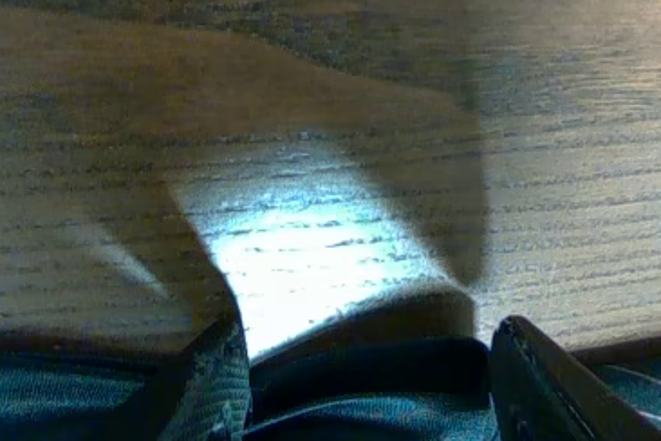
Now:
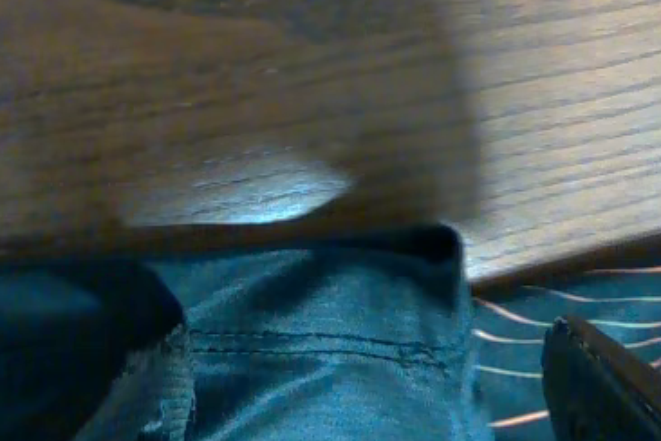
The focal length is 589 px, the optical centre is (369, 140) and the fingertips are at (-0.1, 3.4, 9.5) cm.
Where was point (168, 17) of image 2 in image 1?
[354, 81]
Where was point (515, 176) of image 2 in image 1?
[634, 257]
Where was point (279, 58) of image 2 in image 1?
[447, 129]
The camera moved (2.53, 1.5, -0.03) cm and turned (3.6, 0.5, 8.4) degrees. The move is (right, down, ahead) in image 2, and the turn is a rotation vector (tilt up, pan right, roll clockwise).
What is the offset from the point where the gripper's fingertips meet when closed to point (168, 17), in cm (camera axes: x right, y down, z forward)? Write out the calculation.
Match in image 1: (354, 81)
Lens distortion: small
Corrected for the turn = (354, 81) rotated by (-3.6, -0.5, -8.4) degrees = (343, 121)
Disparity in x = 343 - 168 = 175 px
Pixels from centre = 343 - 369 = -26 px
Depth = (focal length × move right - pixels from centre × move ahead) / disparity = (589 × 2.53 - (-26) × (-0.03)) / 175 = (1490.17 - 0.78) / 175 = 1489.39 / 175 = 8.5 cm
Right of the camera = (x - centre x) × depth / focal length = (168 - 369) × 8.5 / 589 = -2.9 cm
Down from the camera = (y - centre y) × depth / focal length = (17 - 140) × 8.5 / 589 = -1.8 cm
From the fingertips = (right, down, depth) - fingertips = (-2.9, -1.8, 8.5) - (-0.1, 3.4, 9.5) = (-2.8, -5.2, -1.0) cm
Between the fingers? no
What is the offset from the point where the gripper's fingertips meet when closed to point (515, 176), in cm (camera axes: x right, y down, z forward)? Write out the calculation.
Match in image 1: (634, 257)
Lens distortion: small
Corrected for the turn = (634, 257) rotated by (-3.6, -0.5, -8.4) degrees = (648, 255)
Disparity in x = 648 - 515 = 133 px
Pixels from centre = 648 - 369 = 279 px
Depth = (focal length × move right - pixels from centre × move ahead) / disparity = (589 × 2.53 - 279 × (-0.03)) / 133 = (1490.17 - (-8.37)) / 133 = 1498.54 / 133 = 11.3 cm
Right of the camera = (x - centre x) × depth / focal length = (515 - 369) × 11.3 / 589 = 2.8 cm
Down from the camera = (y - centre y) × depth / focal length = (176 - 140) × 11.3 / 589 = 0.7 cm
From the fingertips = (right, down, depth) - fingertips = (2.8, 0.7, 11.3) - (-0.1, 3.4, 9.5) = (2.9, -2.7, 1.8) cm
Between the fingers? no
